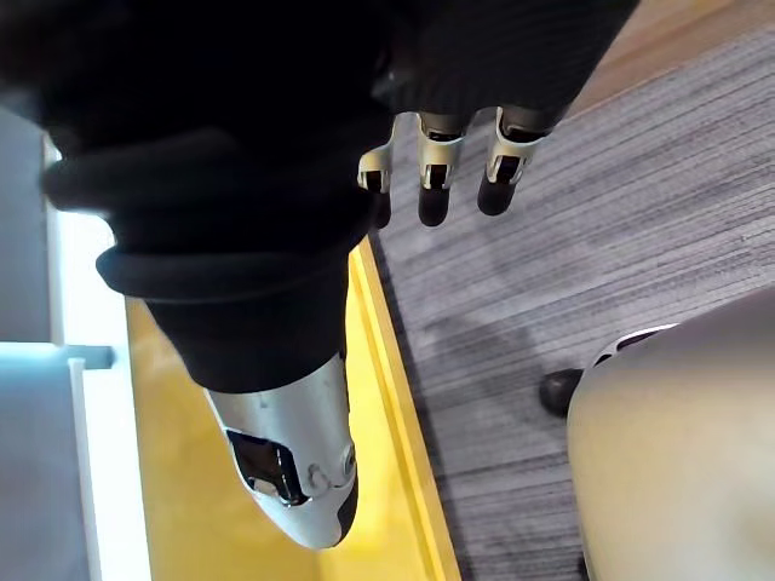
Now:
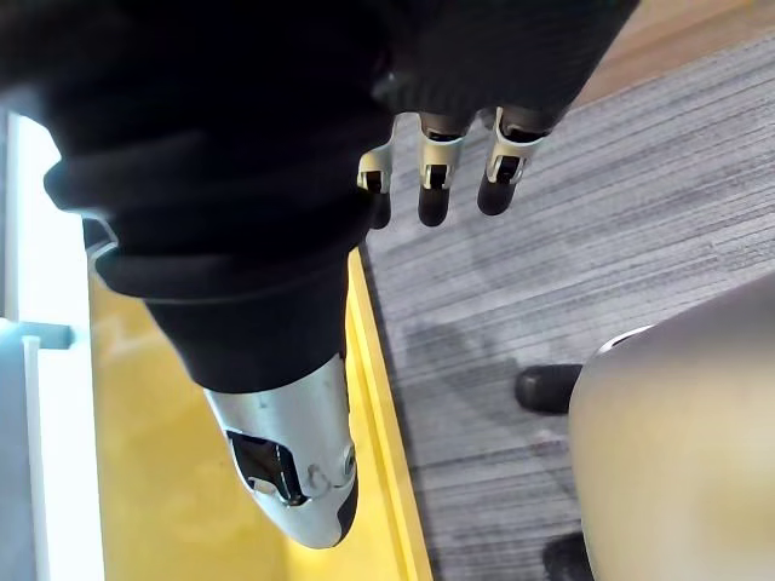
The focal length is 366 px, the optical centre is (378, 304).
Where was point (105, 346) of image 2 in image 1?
[145, 364]
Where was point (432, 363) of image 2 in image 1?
[456, 371]
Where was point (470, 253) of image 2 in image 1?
[489, 259]
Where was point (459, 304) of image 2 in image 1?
[480, 310]
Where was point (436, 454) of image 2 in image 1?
[464, 462]
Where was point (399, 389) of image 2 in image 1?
[423, 397]
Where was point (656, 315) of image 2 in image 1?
[688, 314]
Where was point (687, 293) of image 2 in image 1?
[719, 290]
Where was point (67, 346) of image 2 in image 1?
[109, 366]
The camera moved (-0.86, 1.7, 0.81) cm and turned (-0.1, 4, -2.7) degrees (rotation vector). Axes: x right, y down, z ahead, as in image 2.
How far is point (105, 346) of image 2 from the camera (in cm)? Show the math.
Same point in image 1: (145, 364)
Lens distortion: small
With the camera's turn undone = (145, 364) rotated by (0.1, -4, 2.7) degrees = (105, 354)
Parallax in y = 354 − 346 = 8 px, too small to triangulate
Estimated depth ≈ 60.8 cm
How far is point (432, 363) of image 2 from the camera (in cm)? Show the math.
Same point in image 1: (456, 371)
Lens distortion: small
With the camera's turn undone = (456, 371) rotated by (0.1, -4, 2.7) degrees = (426, 372)
Parallax in y = 372 − 363 = 9 px, too small to triangulate
Estimated depth ≈ 62.9 cm
